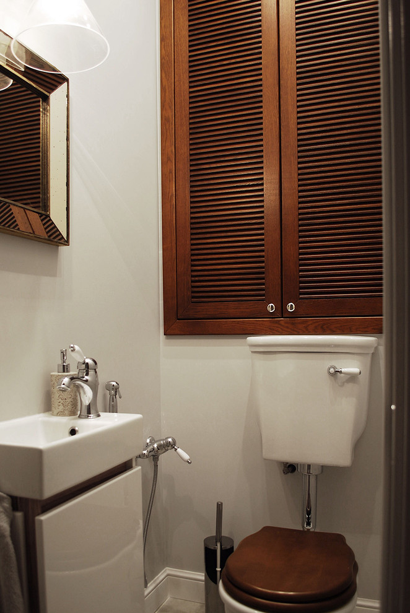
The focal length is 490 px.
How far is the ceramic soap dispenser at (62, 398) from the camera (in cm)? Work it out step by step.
Edges: (62, 349), (65, 416)
Physical span parallel to the image plane ~ 17.7 cm
Span in pixels = sqrt((65 - 62)**2 + (416 - 349)**2) = 67 px
Depth = focal length * physical span / span in pixels = 490 * 17.7 / 67 = 129.4 cm
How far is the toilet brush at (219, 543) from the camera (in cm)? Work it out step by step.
Edges: (219, 502), (217, 585)
Physical span parallel to the image plane ~ 28.7 cm
Span in pixels = sqrt((219 - 217)**2 + (585 - 502)**2) = 83 px
Depth = focal length * physical span / span in pixels = 490 * 28.7 / 83 = 169.4 cm
